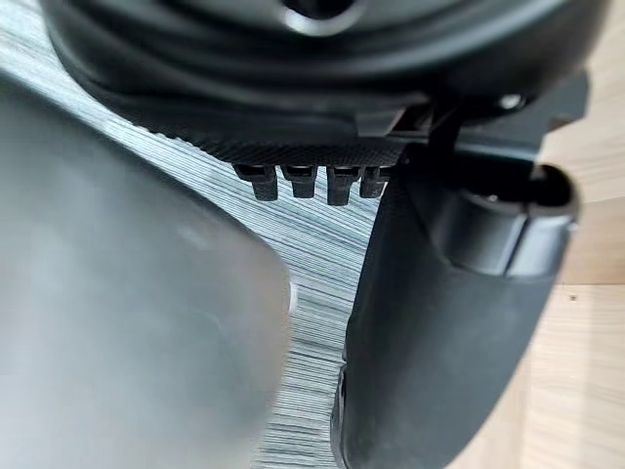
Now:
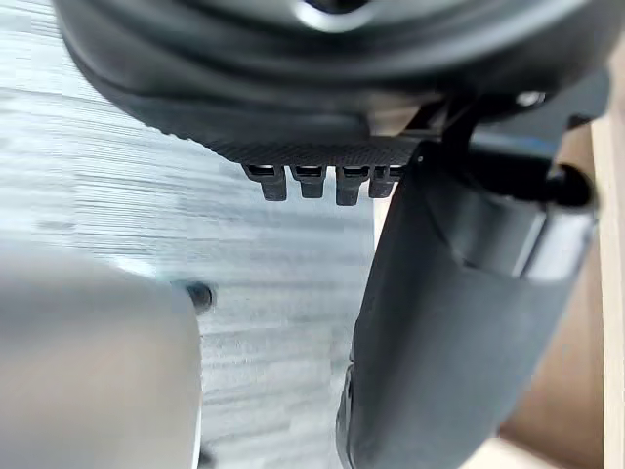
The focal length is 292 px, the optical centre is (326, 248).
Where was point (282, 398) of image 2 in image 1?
[262, 441]
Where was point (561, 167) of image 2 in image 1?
on the gripper
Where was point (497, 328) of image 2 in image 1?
moved
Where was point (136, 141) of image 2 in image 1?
hidden
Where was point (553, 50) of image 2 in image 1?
on the gripper
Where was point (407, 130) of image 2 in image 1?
on the gripper
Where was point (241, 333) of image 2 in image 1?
hidden
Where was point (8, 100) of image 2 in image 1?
hidden
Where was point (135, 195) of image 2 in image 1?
[172, 154]
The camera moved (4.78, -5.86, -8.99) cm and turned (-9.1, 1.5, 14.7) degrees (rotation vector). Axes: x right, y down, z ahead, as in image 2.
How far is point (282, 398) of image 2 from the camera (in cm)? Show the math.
In image 1: (262, 441)
Lens distortion: small
Corrected for the turn = (262, 441) rotated by (9.1, -1.5, -14.7) degrees = (301, 391)
Parallax in x = 301 - 282 = 19 px
Pixels from centre = 301 - 326 = -25 px
Depth = (focal length * move right - pixels from centre * move ahead) / parallax = (292 * 4.78 - (-25) * (-8.99)) / 19 = (1395.76 - 224.75) / 19 = 1171.01 / 19 = 61.6 cm
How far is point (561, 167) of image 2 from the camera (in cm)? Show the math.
In image 1: it moves with the camera, so can't triangulate
Depth ≈ 5.0 cm
